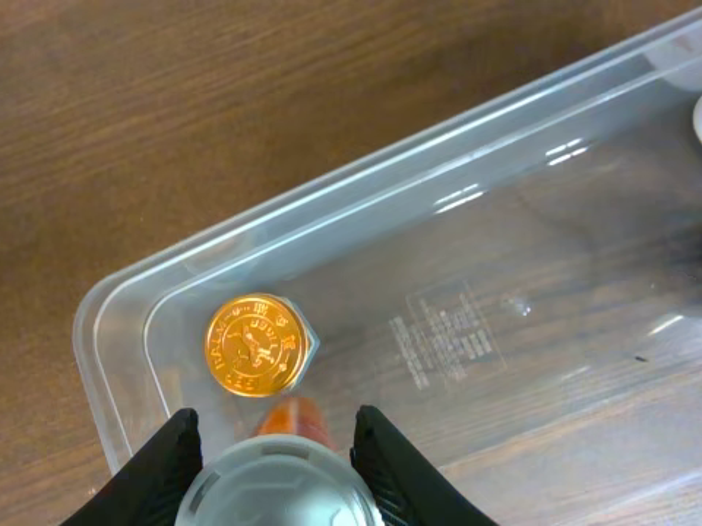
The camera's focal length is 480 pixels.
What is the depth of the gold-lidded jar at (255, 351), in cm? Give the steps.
True size ≈ 4.0 cm
Edge pixels: (235, 392), (282, 298)
Size in the image = √((282 − 235)² + (392 − 298)²) = 105 px
Depth = focal length × true size / size in the image = 480 × 4.0 / 105 = 18.3 cm
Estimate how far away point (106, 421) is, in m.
0.143
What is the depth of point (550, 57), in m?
0.240
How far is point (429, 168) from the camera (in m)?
0.166
